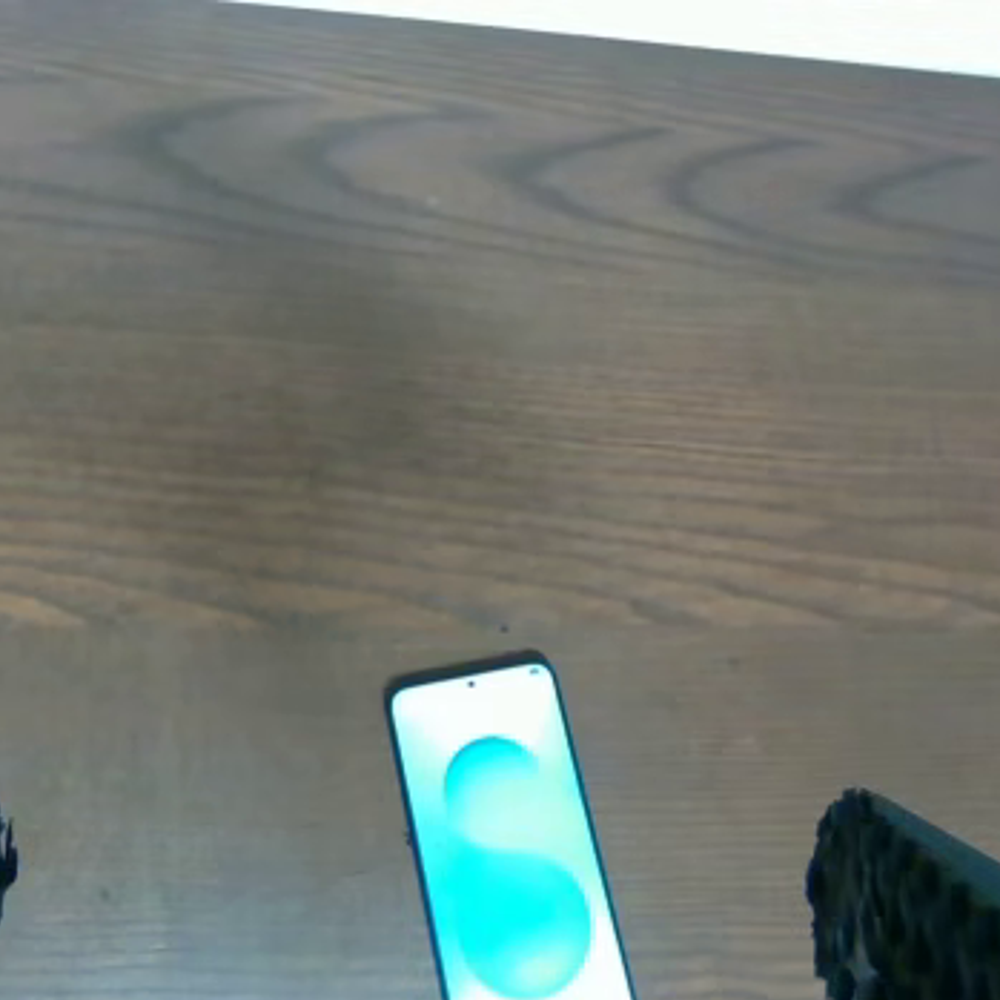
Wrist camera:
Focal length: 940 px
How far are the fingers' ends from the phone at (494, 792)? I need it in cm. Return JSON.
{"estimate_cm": 30.4}

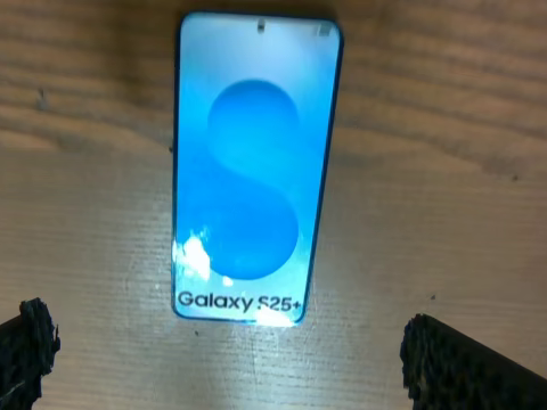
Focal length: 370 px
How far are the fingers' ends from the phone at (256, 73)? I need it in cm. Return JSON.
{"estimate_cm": 11.9}

